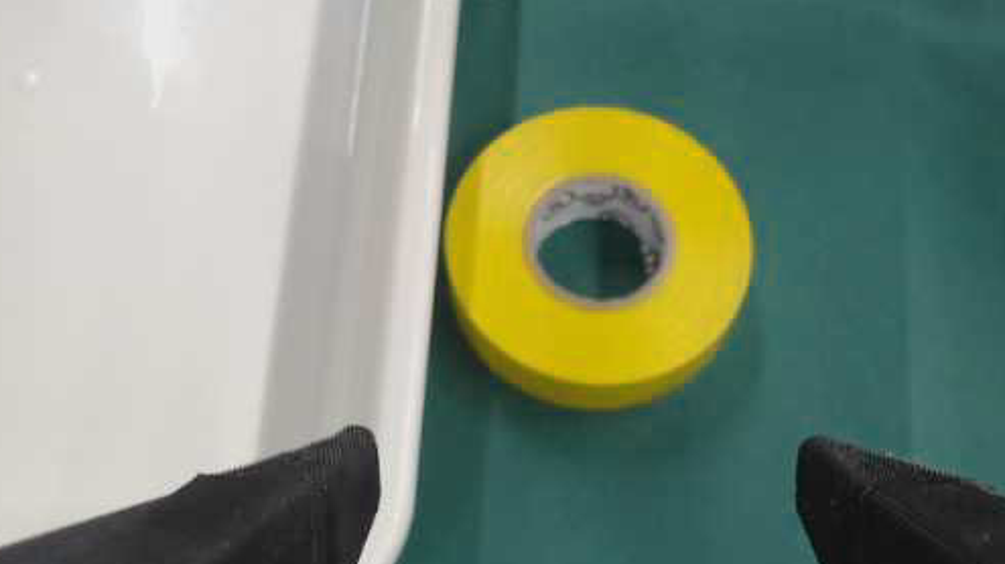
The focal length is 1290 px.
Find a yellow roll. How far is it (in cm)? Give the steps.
Pixel: (575, 163)
Edges: (598, 108), (598, 408)
Apparent span = 408 - 108 = 300 px
Actual span ≈ 7.6 cm
Distance = focal length · actual span / apparent span = 1290 · 7.6 / 300 = 32.7 cm
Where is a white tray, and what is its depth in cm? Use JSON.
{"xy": [191, 120], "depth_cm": 33.2}
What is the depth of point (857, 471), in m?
0.146
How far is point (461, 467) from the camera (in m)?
0.306
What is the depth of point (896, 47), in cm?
35.5
